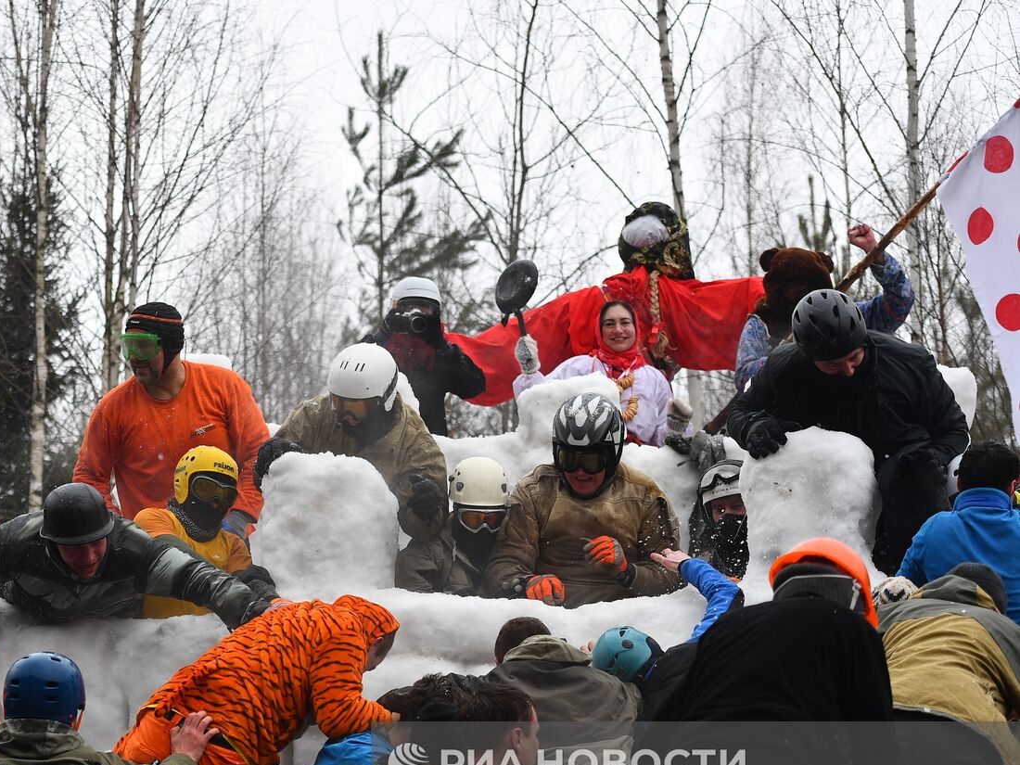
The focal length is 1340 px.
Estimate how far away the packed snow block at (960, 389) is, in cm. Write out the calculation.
Edge pixels: (939, 364), (972, 426)
Real span ≈ 39.7 cm
Span in the image = √((972 − 939)² + (426 − 364)²) = 70 px
Depth = focal length × real span ÷ span in the image = 1340 × 39.7 ÷ 70 = 760.0 cm
